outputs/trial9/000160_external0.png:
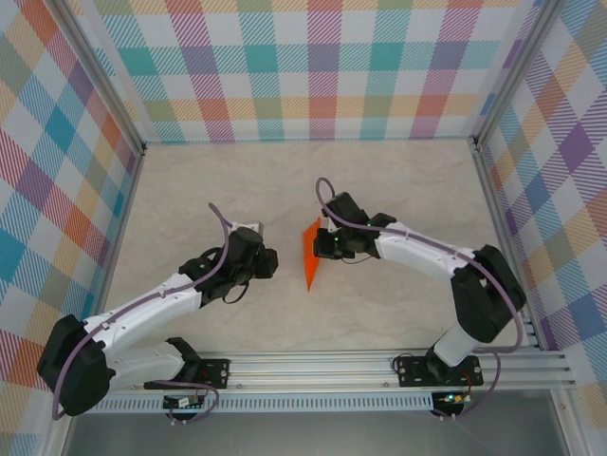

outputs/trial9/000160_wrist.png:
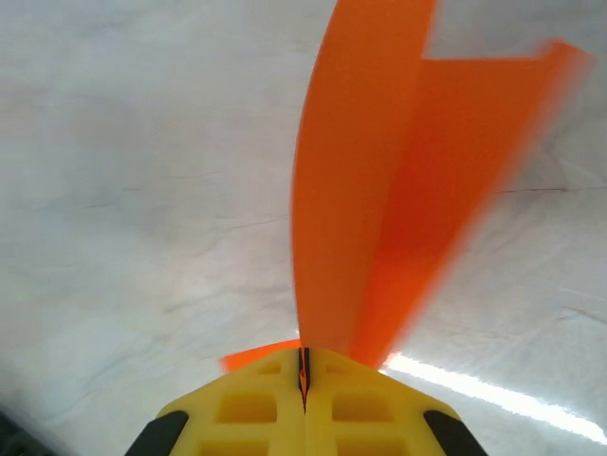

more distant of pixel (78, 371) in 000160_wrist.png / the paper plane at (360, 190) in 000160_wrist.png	Pixel (78, 371) in 000160_wrist.png
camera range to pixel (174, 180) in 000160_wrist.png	23cm
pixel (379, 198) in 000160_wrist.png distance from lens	17cm
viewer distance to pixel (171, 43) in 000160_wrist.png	22cm
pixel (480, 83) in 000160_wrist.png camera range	14cm
